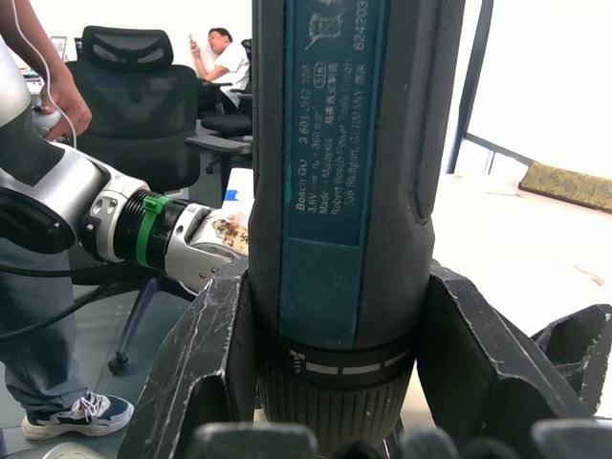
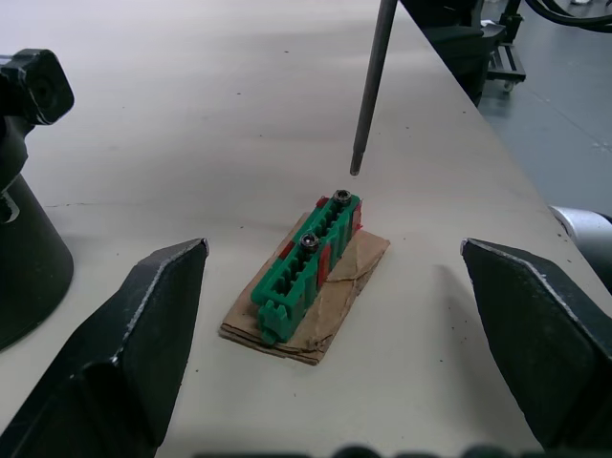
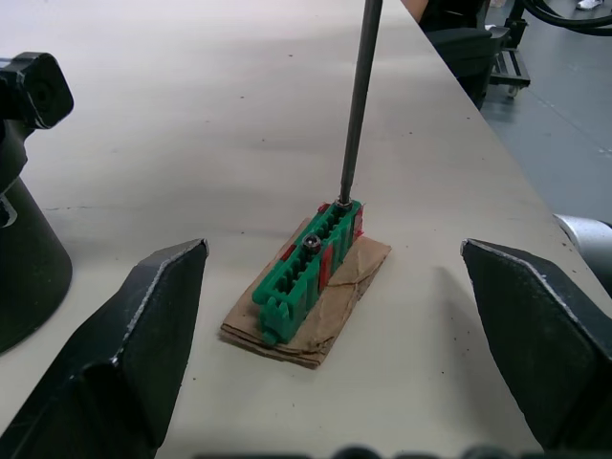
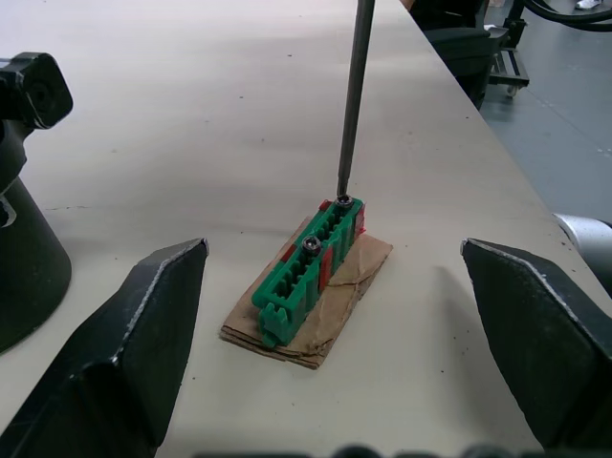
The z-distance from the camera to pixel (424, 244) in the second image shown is twelve centimetres.
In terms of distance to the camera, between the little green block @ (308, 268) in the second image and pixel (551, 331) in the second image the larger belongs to the little green block @ (308, 268) in the second image.
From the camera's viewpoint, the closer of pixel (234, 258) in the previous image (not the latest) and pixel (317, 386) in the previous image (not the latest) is pixel (317, 386) in the previous image (not the latest).
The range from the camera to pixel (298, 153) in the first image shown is six centimetres.
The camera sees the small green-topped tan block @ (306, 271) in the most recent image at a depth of ten centimetres.
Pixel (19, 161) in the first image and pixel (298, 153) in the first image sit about twenty-six centimetres from each other.
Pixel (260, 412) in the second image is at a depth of eight centimetres.
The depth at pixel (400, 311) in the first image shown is seven centimetres.
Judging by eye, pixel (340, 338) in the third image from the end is ten centimetres from the camera.
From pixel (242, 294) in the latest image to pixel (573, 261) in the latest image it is ten centimetres.
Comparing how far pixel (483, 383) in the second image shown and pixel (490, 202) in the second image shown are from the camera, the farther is pixel (490, 202) in the second image shown.
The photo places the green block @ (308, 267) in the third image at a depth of ten centimetres.
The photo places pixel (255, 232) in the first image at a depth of seven centimetres.
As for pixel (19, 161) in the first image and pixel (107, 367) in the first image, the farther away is pixel (107, 367) in the first image.
